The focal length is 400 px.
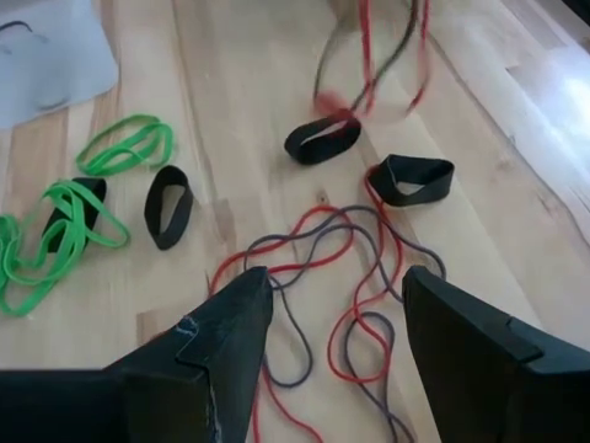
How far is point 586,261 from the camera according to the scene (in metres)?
0.23

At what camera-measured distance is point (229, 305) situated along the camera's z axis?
0.262 feet

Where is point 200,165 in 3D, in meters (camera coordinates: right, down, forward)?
(-0.067, -0.040, 0.286)

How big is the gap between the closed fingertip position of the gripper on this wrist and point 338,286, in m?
0.13

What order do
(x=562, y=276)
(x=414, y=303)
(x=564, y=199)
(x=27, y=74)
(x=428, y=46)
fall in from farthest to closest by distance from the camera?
(x=428, y=46), (x=27, y=74), (x=564, y=199), (x=562, y=276), (x=414, y=303)

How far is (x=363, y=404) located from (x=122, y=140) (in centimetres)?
24.7

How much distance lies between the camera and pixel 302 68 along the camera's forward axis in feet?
1.09

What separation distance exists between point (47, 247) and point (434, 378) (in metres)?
0.24

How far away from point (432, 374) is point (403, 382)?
5.16 inches

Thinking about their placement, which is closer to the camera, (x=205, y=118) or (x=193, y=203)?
(x=193, y=203)

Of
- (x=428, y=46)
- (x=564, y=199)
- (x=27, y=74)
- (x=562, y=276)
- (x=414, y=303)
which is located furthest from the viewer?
(x=428, y=46)

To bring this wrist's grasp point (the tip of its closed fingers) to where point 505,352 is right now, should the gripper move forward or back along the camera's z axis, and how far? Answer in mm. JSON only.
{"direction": "back", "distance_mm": 47}

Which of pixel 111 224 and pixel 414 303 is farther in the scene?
pixel 111 224

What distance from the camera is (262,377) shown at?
8.32 inches

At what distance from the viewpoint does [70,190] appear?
256 millimetres

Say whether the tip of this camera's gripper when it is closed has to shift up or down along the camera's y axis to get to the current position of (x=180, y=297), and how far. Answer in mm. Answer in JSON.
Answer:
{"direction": "down", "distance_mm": 27}

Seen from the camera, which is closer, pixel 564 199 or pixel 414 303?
pixel 414 303

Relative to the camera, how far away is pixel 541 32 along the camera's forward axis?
336 millimetres

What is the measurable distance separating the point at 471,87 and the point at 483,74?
0.02 m

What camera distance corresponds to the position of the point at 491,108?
29.6 cm

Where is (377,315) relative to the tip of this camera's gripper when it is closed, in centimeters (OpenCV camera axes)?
(3.3, 3.5, 11.3)

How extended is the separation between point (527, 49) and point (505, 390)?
0.35m

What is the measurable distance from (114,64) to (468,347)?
13.66 inches

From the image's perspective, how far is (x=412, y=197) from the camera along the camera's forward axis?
0.25 metres

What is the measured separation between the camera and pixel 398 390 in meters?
0.20

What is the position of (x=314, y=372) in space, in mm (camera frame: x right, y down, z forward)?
(10, 79, 211)

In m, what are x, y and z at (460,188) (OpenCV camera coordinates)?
(0.110, -0.022, 0.263)
